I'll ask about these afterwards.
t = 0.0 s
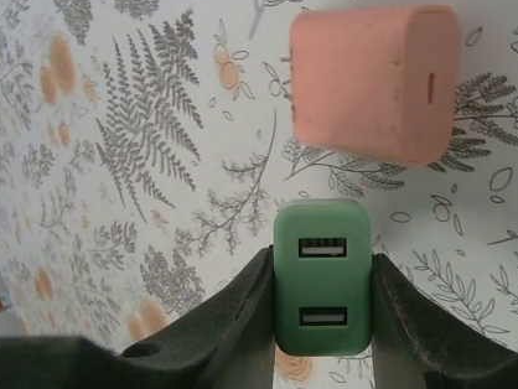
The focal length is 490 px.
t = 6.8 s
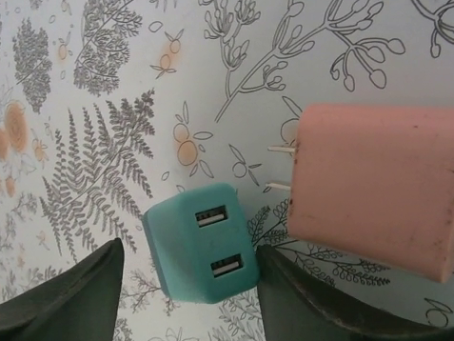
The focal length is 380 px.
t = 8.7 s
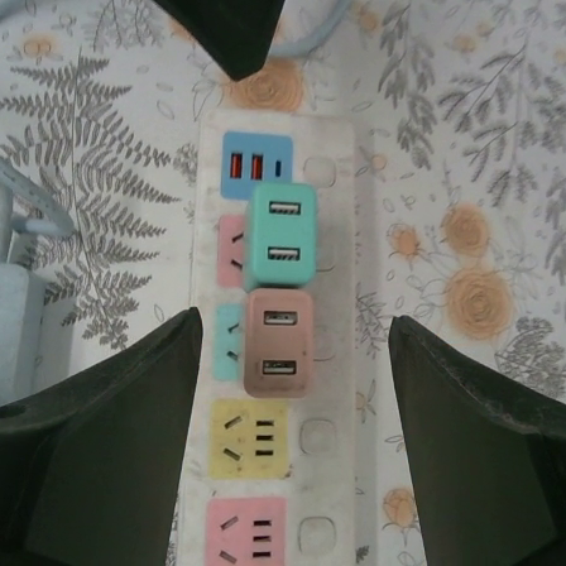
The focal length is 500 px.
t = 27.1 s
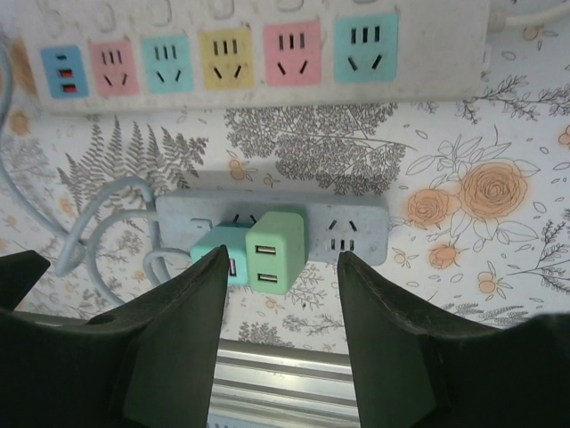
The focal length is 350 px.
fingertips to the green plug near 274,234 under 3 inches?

yes

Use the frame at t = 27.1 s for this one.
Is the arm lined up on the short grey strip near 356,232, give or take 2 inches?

no

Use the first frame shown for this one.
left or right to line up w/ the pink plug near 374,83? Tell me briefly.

For the pink plug near 374,83, it's right.

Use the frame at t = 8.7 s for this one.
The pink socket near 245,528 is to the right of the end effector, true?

no

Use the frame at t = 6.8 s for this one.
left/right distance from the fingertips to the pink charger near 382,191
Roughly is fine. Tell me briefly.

2 inches right to line up with the pink charger near 382,191.

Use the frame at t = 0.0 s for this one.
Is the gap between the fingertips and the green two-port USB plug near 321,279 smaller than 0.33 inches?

no

